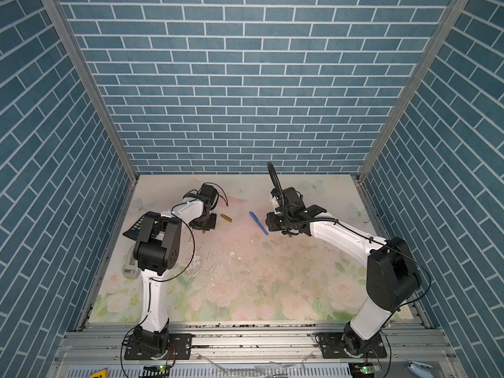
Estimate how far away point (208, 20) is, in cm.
75.3
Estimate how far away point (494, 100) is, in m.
0.622
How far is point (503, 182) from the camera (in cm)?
59.8
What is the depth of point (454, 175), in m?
0.735
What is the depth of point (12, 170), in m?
0.592
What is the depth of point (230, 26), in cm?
75.7
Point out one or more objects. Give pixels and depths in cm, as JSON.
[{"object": "white blue stapler", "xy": [424, 372], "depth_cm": 70.0}, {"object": "black calculator", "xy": [132, 233], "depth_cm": 98.6}]
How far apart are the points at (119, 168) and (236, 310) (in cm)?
84.0
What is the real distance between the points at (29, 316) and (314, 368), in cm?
81.8
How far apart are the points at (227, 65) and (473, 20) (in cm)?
73.5
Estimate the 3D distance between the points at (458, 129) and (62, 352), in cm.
140.2
